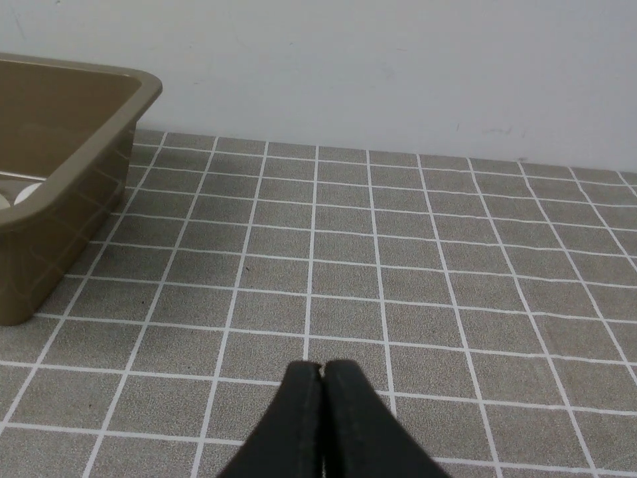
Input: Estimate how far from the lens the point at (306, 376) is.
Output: 10.6 cm
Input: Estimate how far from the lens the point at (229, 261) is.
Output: 42.1 cm
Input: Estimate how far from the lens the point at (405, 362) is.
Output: 35.4 cm
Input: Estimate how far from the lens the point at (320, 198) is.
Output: 50.7 cm
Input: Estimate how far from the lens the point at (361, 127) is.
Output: 57.3 cm
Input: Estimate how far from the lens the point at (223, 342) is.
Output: 35.4 cm
